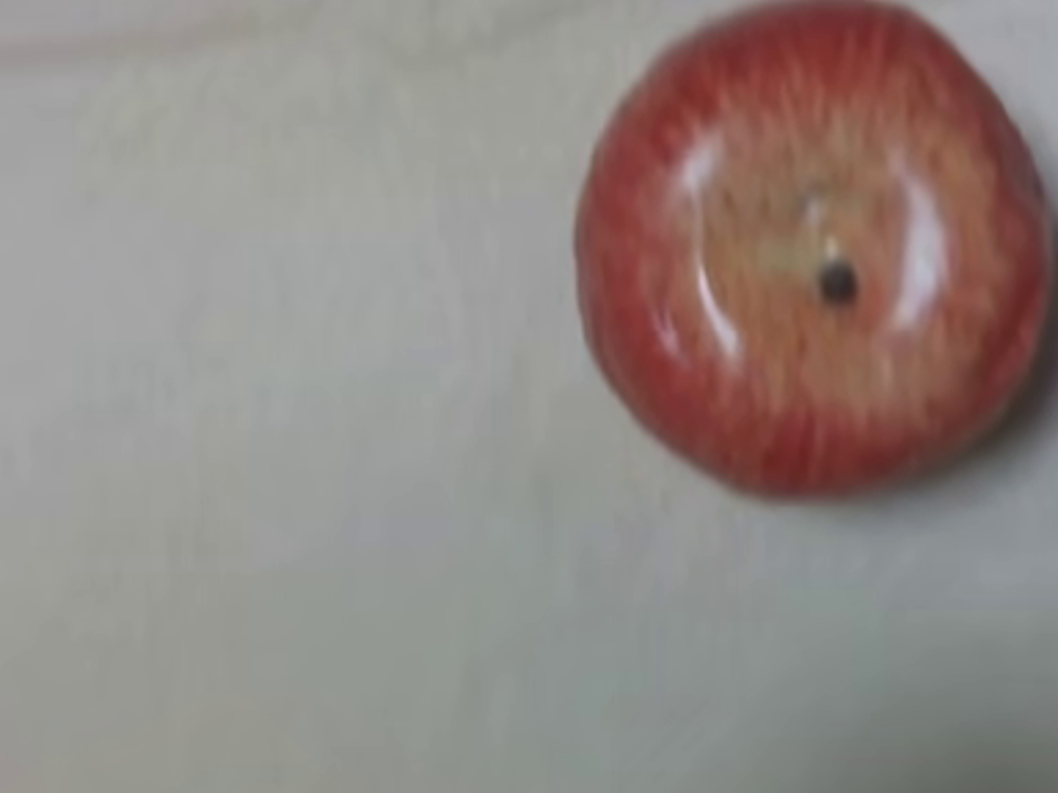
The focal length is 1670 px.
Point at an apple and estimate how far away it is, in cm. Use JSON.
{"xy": [816, 218], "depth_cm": 24.5}
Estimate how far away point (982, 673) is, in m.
0.330
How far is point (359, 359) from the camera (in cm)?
31.8
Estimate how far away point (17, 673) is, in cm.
32.2
